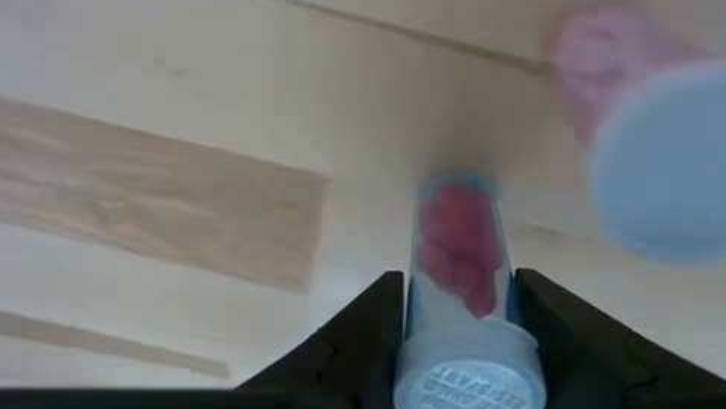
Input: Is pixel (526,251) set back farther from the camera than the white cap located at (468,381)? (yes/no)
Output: Yes
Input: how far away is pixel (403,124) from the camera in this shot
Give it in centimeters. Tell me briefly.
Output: Seen from the camera, pixel (403,124) lies at a depth of 12.4 cm.
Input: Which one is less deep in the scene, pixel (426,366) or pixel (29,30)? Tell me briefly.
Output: Between pixel (426,366) and pixel (29,30), the one more in the foreground is pixel (426,366).
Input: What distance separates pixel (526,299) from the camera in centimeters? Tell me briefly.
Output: The z-distance from the camera to pixel (526,299) is 9.0 cm.
